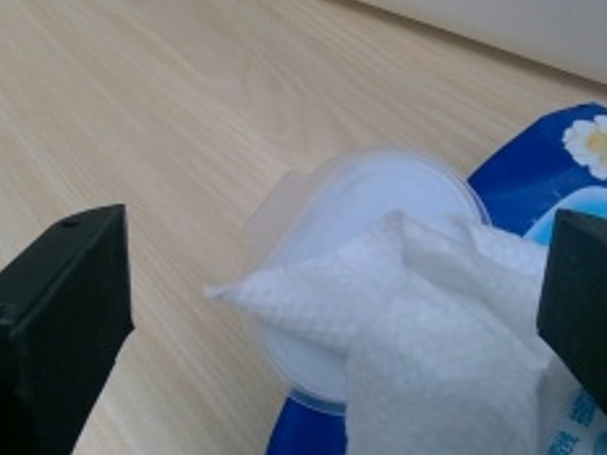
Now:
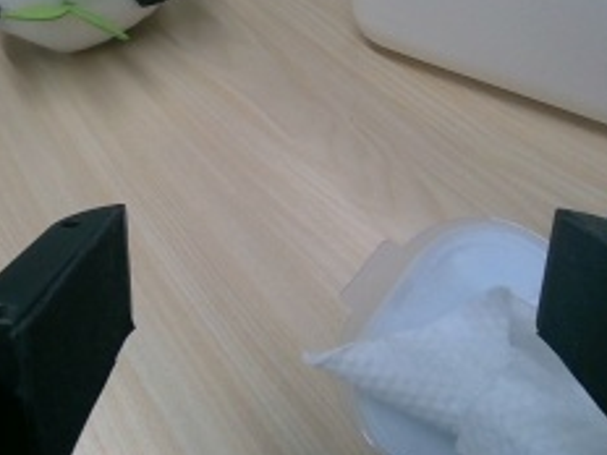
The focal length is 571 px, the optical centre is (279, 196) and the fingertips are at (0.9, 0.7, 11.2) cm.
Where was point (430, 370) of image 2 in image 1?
[328, 295]
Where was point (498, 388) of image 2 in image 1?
[393, 308]
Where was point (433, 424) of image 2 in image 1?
[330, 348]
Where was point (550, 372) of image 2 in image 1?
[441, 290]
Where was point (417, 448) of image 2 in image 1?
[316, 372]
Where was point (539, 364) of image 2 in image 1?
[432, 283]
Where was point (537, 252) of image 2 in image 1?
[440, 178]
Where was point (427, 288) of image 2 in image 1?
[331, 216]
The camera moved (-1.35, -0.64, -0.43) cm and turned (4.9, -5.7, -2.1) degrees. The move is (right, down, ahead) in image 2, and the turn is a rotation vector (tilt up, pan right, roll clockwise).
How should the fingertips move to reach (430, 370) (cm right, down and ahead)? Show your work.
In image 1: (328, 295)
Lens distortion: small
Corrected for the turn = (328, 295) rotated by (-4.9, 5.7, 2.1) degrees = (383, 351)
Disparity in x = 383 - 430 = -47 px
Pixels from centre = 383 - 279 = 104 px
Depth = (focal length · move right - pixels from centre · move ahead) / disparity = (571 · (-1.35) - 104 · (-0.43)) / (-47) = (-770.85 - (-44.72)) / (-47) = -726.13 / (-47) = 15.4 cm
Right of the camera = (x - centre x) · depth / focal length = (430 - 279) · 15.4 / 571 = 4.1 cm
Down from the camera = (y - centre y) · depth / focal length = (370 - 196) · 15.4 / 571 = 4.7 cm
From the fingertips = (right, down, depth) - fingertips = (4.1, 4.7, 15.4) - (0.9, 0.7, 11.2) = (3.2, 4.0, 4.2) cm
Between the fingers? no
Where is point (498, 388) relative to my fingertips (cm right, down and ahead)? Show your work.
In image 1: (393, 308)
Lens distortion: small
Corrected for the turn = (393, 308) rotated by (-4.9, 5.7, 2.1) degrees = (451, 369)
Disparity in x = 451 - 498 = -47 px
Pixels from centre = 451 - 279 = 172 px
Depth = (focal length · move right - pixels from centre · move ahead) / disparity = (571 · (-1.35) - 172 · (-0.43)) / (-47) = (-770.85 - (-73.96)) / (-47) = -696.89 / (-47) = 14.8 cm
Right of the camera = (x - centre x) · depth / focal length = (498 - 279) · 14.8 / 571 = 5.7 cm
Down from the camera = (y - centre y) · depth / focal length = (388 - 196) · 14.8 / 571 = 5.0 cm
From the fingertips = (right, down, depth) - fingertips = (5.7, 5.0, 14.8) - (0.9, 0.7, 11.2) = (4.8, 4.3, 3.6) cm
Between the fingers? no
